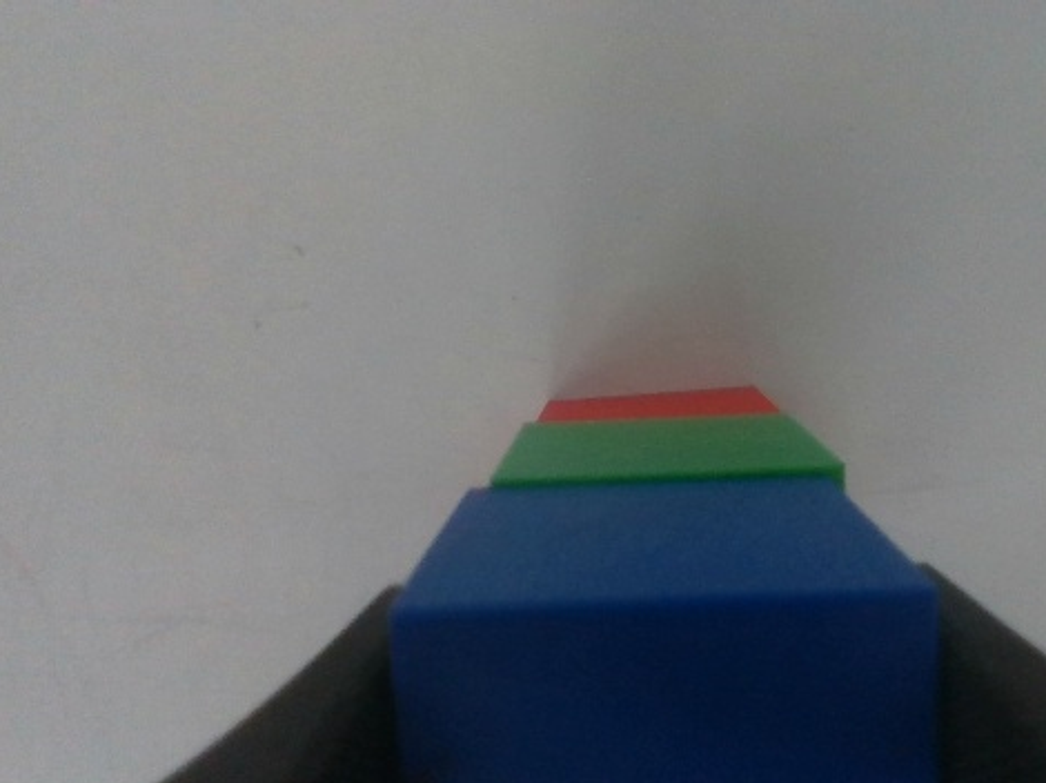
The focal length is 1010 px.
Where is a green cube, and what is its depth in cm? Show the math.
Pixel: (670, 454)
Endpoints: (508, 451), (824, 449)
Span in the image = √((824 − 508)² + (451 − 449)²) = 316 px
Physical span ≈ 5.6 cm
Depth = focal length × physical span / span in the image = 1010 × 5.6 / 316 = 17.9 cm
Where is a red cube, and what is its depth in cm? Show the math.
Pixel: (659, 405)
Endpoints: (543, 410), (768, 400)
Span in the image = √((768 − 543)² + (410 − 400)²) = 225 px
Physical span ≈ 5.0 cm
Depth = focal length × physical span / span in the image = 1010 × 5.0 / 225 = 22.4 cm
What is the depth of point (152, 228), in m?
0.229
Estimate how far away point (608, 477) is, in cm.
15.6
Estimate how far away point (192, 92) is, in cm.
22.7
